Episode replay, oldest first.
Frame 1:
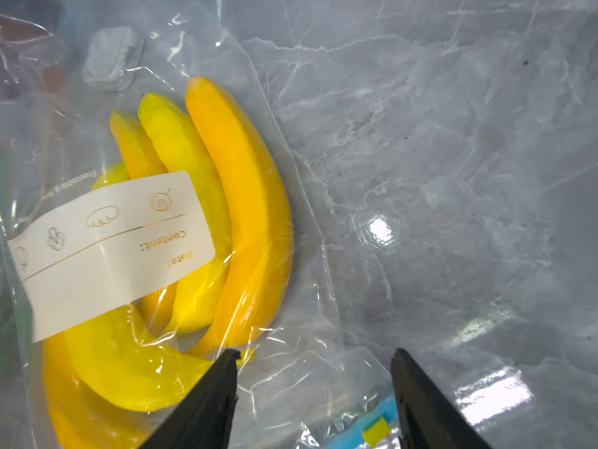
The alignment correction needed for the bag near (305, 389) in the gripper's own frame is 0.6cm left and 6.6cm down.
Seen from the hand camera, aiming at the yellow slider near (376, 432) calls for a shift down.
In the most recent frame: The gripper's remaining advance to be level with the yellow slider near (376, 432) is 1.0cm.
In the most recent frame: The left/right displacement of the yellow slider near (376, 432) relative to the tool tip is 3.2cm right.
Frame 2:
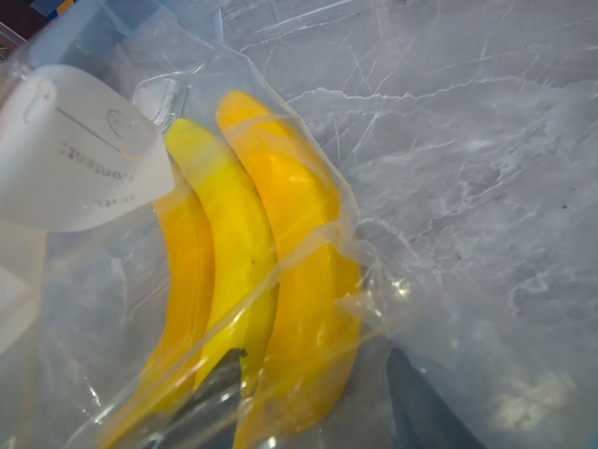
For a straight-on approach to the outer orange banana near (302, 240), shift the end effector 0.6cm left and 3.2cm up.
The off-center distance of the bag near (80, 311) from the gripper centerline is 17.7cm left.
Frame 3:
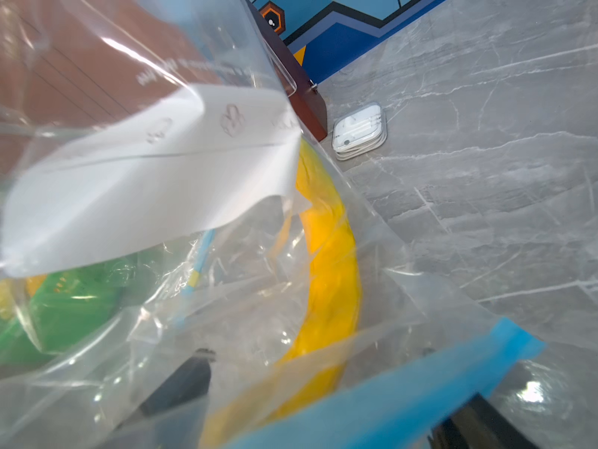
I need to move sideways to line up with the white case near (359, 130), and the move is 4.8cm right.
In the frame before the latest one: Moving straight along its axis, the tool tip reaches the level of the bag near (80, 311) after 7.6cm.
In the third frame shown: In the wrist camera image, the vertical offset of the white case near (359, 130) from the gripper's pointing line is 4.5cm up.
